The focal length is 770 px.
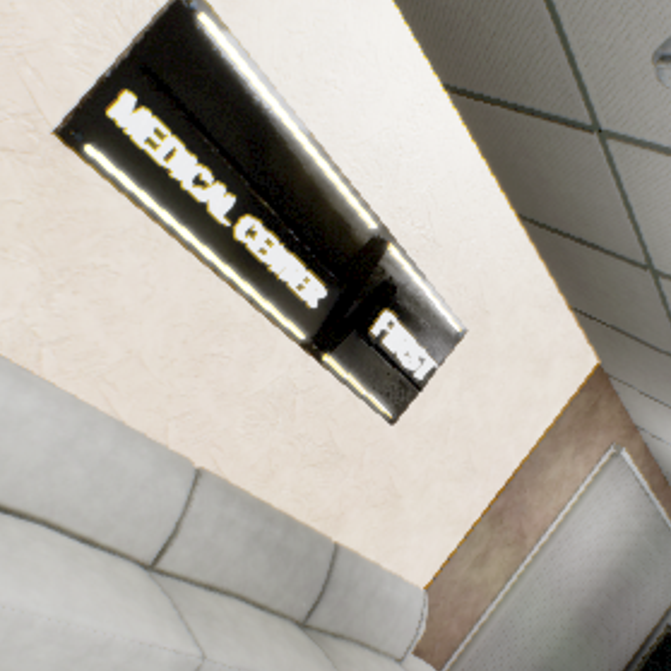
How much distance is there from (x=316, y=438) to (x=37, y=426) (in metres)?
1.63

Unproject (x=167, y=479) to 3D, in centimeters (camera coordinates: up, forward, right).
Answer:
(-68, 361, -75)

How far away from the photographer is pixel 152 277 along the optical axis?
3414mm

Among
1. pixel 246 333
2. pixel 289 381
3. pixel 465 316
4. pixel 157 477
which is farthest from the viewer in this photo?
pixel 465 316

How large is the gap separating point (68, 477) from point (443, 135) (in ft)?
7.95

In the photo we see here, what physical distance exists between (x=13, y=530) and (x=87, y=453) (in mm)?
446

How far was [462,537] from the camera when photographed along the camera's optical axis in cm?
567

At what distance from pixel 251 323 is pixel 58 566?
1402 mm

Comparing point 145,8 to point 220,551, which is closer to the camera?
point 145,8

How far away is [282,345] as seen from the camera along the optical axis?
3.95 m

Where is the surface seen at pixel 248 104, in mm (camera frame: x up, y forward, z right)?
(923, 3301, -329)

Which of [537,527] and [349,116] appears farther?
[537,527]

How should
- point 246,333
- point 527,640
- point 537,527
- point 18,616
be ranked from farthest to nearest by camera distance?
point 527,640 > point 537,527 > point 246,333 > point 18,616

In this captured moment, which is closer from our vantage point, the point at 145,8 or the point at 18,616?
the point at 18,616

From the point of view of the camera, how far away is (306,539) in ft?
14.3

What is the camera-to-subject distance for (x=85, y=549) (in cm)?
326

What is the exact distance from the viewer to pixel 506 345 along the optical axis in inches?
198

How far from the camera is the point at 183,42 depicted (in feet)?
10.0

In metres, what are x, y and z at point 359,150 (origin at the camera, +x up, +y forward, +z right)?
(0.86, 3.76, 0.14)

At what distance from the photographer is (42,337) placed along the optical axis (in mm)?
3243

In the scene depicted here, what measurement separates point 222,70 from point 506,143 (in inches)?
57.0

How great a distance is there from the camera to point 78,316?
3295mm

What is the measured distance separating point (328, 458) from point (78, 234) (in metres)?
1.95
